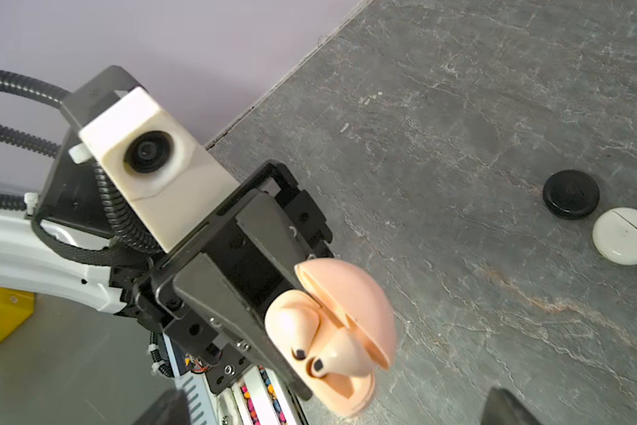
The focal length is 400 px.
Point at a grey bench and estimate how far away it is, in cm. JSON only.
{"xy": [623, 26], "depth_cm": 46.8}
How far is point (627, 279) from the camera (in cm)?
36.2
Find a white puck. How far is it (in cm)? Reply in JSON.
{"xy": [624, 235], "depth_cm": 36.3}
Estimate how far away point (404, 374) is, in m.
0.406
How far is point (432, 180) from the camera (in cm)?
48.4
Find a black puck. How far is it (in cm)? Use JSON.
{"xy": [571, 194], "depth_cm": 40.0}
